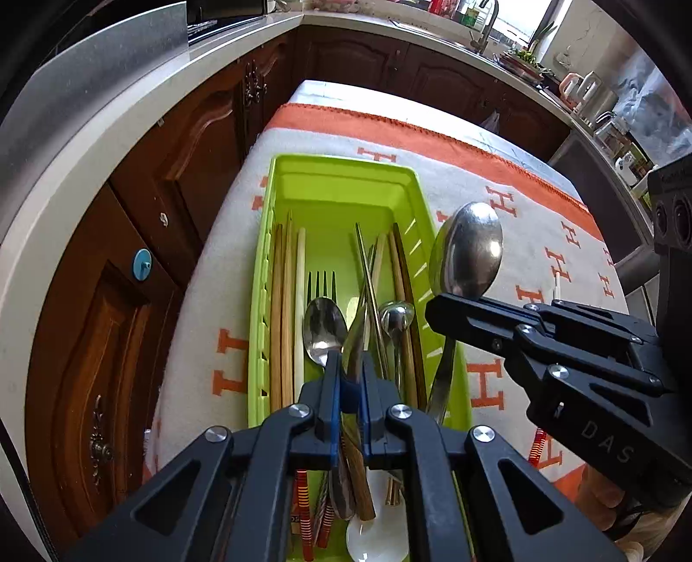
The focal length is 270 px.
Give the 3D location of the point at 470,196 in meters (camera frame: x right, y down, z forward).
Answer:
(0.151, -0.115, 0.277)

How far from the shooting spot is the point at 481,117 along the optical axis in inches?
29.14

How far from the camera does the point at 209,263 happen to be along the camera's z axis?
0.607ft

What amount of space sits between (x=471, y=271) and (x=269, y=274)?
0.393 feet

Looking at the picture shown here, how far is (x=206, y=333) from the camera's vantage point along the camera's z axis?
0.535 ft

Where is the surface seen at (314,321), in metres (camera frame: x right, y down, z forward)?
(-0.019, 0.018, 0.168)

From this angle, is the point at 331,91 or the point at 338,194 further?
the point at 331,91

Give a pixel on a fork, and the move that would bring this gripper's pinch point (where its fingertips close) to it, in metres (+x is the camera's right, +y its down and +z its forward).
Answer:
(325, 292), offset (-0.013, -0.036, 0.059)

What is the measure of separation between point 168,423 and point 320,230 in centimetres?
18.7

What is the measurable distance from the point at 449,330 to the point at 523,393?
15.2 centimetres

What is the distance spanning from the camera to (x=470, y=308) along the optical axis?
0.104 metres

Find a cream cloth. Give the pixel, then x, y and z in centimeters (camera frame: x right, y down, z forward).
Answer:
[541, 242], at (26.2, -6.8, 27.8)

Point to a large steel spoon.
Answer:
(469, 250)

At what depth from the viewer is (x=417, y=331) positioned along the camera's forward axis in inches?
7.21

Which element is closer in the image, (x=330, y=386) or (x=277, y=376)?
(x=330, y=386)

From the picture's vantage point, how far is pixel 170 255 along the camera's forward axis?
0.304 m

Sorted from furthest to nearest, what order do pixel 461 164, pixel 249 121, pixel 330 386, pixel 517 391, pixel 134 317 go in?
pixel 249 121 > pixel 461 164 > pixel 134 317 > pixel 517 391 > pixel 330 386

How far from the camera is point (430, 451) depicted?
6.1 centimetres

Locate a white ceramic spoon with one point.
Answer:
(376, 541)

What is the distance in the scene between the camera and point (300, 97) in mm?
324

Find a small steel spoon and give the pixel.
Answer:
(323,328)

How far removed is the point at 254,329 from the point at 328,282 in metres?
0.080
